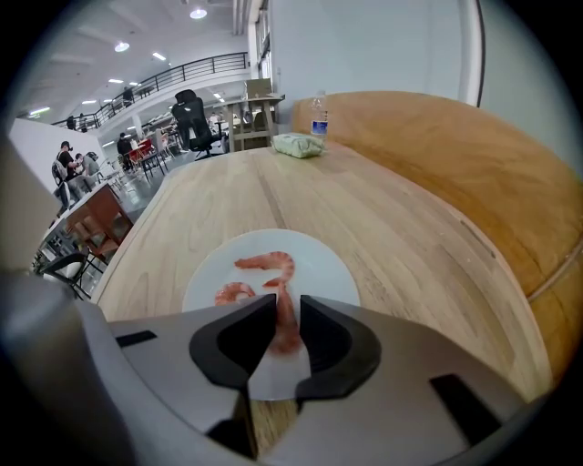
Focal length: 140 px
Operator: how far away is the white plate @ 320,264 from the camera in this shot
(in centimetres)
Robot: 13.9
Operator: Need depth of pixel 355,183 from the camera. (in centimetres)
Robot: 29.1
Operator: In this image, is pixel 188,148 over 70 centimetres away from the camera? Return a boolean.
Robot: true
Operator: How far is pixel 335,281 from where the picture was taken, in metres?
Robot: 0.124
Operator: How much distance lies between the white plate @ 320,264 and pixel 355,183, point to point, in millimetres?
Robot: 240
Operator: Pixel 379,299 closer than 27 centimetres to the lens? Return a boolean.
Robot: true
